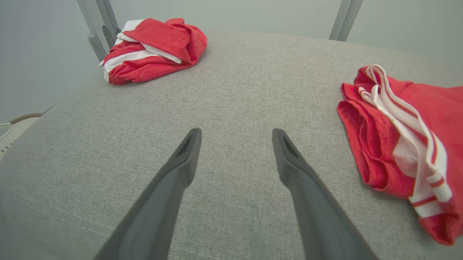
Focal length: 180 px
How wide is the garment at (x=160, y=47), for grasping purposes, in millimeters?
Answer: 92
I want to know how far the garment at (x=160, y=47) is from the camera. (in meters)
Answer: 0.257
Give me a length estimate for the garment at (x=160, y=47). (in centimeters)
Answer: 15.3
